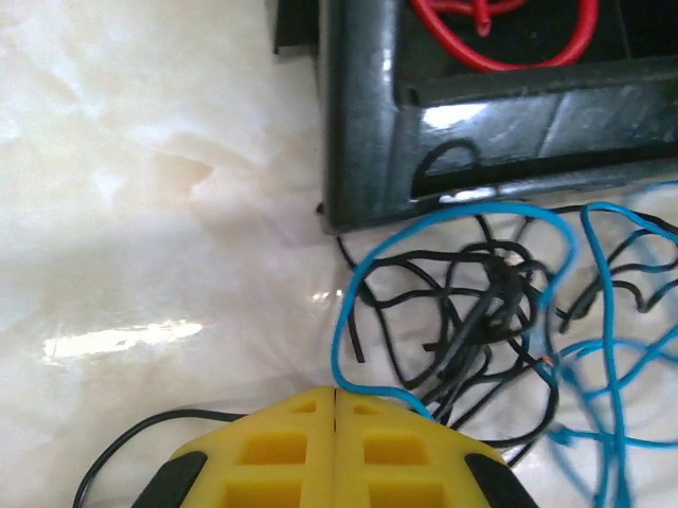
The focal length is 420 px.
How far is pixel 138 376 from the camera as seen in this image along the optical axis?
96 mm

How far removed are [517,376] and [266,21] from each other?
0.115m

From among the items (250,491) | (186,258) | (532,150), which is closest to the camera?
(250,491)

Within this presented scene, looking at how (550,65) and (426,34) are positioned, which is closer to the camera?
(550,65)

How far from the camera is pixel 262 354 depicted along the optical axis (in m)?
0.101

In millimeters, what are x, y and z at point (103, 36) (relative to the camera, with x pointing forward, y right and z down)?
(102, -56, -55)

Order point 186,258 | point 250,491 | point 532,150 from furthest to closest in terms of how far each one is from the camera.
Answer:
1. point 186,258
2. point 532,150
3. point 250,491

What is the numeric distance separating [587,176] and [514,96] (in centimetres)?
2.9

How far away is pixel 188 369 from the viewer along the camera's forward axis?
3.85 inches

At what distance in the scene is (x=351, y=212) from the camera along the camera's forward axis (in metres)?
0.074

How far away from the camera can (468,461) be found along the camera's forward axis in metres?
0.062

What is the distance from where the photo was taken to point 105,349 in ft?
0.312

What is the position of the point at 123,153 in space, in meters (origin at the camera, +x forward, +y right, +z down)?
(0.100, -0.050, -0.025)

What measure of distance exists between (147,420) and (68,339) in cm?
2.6

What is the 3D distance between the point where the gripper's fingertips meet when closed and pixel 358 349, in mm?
16

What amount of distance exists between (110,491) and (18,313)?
4.5 cm

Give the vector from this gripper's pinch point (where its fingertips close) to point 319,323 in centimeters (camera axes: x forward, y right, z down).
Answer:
(1.1, -0.4, -1.8)

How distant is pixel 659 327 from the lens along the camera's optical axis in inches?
4.86

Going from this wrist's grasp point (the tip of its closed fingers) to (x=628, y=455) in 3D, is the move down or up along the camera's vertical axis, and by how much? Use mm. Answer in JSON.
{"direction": "down", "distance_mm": 22}

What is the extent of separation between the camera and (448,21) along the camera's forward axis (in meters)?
0.117

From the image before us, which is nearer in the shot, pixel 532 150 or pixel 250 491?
pixel 250 491

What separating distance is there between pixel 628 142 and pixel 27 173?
0.133 metres

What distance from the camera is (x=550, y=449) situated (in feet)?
0.371

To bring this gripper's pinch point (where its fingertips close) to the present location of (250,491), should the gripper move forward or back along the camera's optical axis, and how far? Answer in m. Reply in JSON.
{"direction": "back", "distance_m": 0.034}

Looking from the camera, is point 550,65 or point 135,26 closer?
point 550,65

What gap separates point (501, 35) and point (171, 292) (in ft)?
0.381

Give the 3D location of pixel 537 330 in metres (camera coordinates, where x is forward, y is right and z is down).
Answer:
(0.114, 0.057, 0.020)
